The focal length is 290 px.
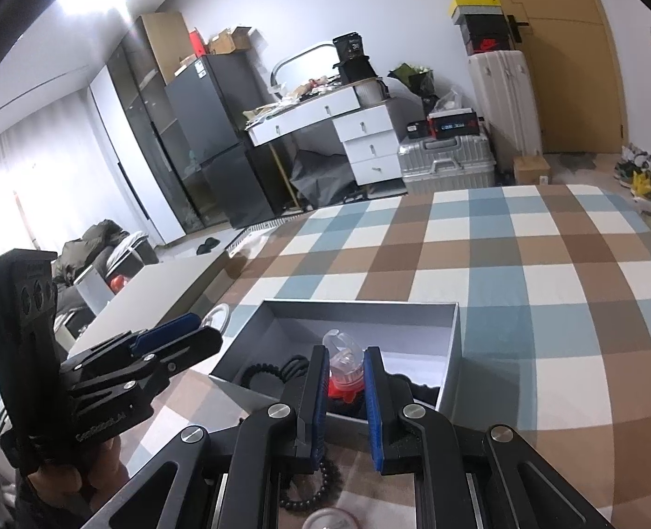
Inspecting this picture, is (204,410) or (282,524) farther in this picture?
(204,410)

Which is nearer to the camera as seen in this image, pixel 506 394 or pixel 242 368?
pixel 506 394

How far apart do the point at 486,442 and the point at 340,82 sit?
1882mm

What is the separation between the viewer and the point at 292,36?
1668mm

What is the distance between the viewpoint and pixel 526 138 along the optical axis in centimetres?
113.7

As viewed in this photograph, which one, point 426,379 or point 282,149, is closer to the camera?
point 426,379

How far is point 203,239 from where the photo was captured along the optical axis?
2.595m

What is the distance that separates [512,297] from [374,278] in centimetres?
16.8

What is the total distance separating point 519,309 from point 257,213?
7.097 ft

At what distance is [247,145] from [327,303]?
1979 millimetres

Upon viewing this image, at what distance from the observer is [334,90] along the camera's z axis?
1454 mm

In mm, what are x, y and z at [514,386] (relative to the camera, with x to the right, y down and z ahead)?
(141, 91, 168)

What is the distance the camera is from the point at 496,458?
5.0 cm

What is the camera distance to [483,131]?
45.33 inches

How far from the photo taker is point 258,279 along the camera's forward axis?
0.465 metres

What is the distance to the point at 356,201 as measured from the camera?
180.4 centimetres

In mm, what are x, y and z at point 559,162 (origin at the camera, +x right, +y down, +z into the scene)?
(1490, -696, 1310)
